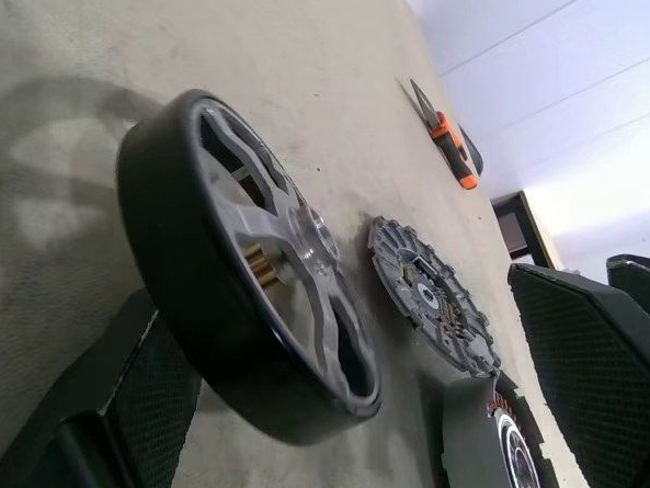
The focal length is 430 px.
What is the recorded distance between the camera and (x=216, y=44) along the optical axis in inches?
6.42

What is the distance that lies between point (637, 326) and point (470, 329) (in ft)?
0.55

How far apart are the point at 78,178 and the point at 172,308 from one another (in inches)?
2.00

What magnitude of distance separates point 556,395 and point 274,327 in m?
0.06

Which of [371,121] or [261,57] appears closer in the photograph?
[261,57]

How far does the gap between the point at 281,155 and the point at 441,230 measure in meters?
0.21

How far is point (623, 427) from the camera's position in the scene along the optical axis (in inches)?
2.52

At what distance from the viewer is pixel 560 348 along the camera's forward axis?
0.08 m

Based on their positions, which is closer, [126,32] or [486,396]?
[126,32]

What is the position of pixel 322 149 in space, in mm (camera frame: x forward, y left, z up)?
(211, 1, 46)

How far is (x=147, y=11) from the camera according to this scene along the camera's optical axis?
0.444 ft

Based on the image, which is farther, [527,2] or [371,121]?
[527,2]

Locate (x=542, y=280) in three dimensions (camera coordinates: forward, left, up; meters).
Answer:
(0.088, -0.044, -0.007)

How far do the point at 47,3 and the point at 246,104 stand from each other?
72 millimetres

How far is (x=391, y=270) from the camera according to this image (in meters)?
0.20

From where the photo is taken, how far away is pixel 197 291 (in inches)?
2.37

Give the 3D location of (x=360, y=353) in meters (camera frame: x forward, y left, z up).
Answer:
(0.101, -0.008, -0.026)

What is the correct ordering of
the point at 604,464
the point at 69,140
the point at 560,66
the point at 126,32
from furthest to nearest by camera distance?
the point at 560,66
the point at 126,32
the point at 69,140
the point at 604,464

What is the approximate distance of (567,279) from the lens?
0.273 ft

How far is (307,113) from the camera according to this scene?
0.21m

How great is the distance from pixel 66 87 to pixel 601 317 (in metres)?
0.12

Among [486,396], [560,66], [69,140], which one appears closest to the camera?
[69,140]

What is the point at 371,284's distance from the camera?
0.661 ft
